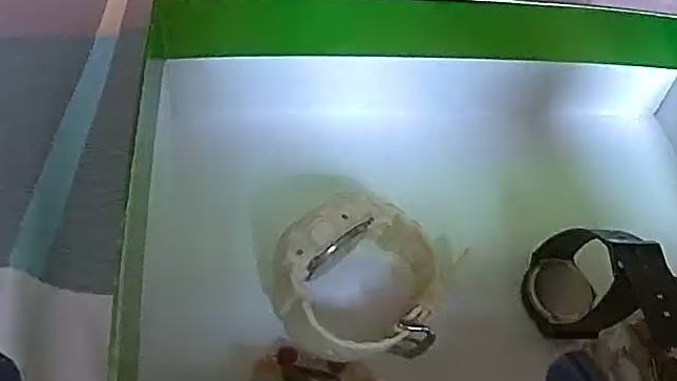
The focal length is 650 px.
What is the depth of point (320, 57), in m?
0.285
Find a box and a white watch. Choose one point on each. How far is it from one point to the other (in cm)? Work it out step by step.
Box: at (510, 124), depth ≈ 31.8 cm
White watch: at (353, 218), depth ≈ 23.1 cm
Offset across the image ≈ 10.1 cm
Depth offset = 31.8 - 23.1 = 8.7 cm
Total distance = √(offset across the image² + depth offset²) = √(10.1² + 8.7²) = 13.3 cm
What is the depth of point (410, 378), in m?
0.234
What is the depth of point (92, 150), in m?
0.297
